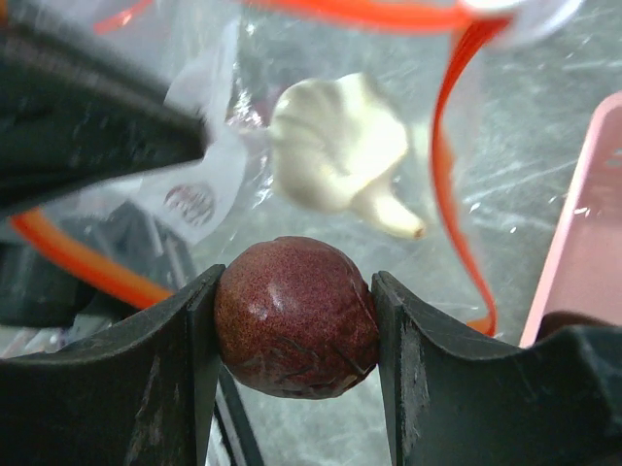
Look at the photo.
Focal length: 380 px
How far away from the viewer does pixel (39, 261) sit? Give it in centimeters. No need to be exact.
It's about 28 cm away.
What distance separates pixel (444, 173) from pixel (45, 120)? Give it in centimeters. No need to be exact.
Around 28 cm.
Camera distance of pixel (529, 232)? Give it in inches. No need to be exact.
11 in or so.
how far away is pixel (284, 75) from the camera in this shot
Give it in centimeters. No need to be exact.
Around 40 cm.
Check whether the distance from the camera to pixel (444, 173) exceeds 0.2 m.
yes
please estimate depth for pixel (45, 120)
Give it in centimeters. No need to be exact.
That's 8 cm.
